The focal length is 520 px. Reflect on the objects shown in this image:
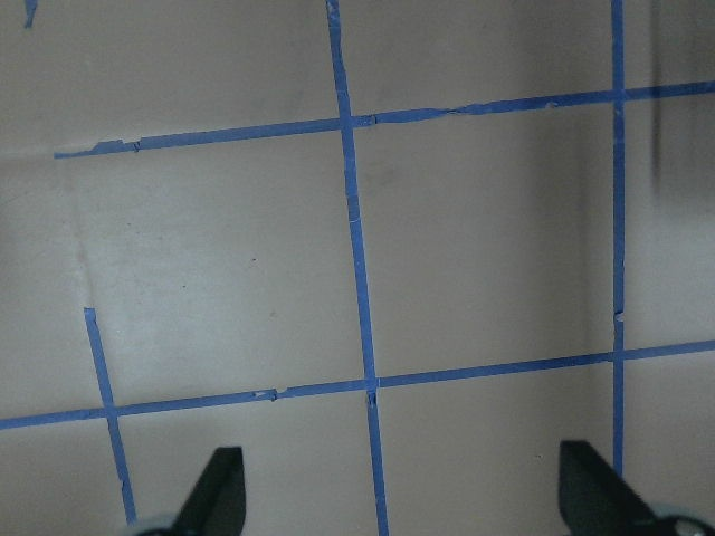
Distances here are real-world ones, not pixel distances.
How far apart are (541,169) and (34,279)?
0.458m

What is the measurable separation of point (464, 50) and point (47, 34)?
34.3 centimetres

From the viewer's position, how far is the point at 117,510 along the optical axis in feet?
1.654

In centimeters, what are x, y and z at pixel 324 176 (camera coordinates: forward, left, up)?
(45.1, 3.1, 7.9)

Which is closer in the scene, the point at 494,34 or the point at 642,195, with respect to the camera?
the point at 494,34

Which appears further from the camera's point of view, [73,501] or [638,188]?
[73,501]

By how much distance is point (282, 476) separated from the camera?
0.504 m

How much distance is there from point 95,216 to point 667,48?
512mm

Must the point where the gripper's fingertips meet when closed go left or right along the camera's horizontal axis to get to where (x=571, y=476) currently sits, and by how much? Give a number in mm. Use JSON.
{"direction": "right", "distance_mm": 44}

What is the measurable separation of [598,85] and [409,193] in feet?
0.608

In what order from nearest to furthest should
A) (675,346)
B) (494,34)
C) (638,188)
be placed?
1. (494,34)
2. (638,188)
3. (675,346)

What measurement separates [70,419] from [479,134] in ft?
1.493

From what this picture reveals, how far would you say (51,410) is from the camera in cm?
48.2

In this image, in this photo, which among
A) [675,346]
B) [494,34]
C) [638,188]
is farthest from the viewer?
[675,346]

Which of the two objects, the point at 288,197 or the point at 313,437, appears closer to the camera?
the point at 288,197

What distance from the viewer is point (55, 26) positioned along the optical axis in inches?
16.53

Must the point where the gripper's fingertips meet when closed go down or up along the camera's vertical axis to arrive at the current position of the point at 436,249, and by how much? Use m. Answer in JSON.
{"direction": "up", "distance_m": 0.074}

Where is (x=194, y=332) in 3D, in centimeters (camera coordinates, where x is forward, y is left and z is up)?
(47.3, 15.0, -5.8)

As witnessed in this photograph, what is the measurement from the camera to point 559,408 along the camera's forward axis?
0.501 meters

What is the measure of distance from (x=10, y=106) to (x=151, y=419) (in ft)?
0.979

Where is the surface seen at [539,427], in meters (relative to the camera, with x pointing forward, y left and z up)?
(0.504, -0.174, -0.154)

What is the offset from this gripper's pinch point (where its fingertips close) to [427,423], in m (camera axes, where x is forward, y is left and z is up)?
(0.339, -0.053, -0.092)

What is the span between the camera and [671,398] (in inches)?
19.85

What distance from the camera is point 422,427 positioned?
499 millimetres

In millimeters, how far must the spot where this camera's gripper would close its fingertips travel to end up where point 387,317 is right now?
318

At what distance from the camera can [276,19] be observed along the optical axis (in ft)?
1.396

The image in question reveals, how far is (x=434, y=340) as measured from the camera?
1.585 ft
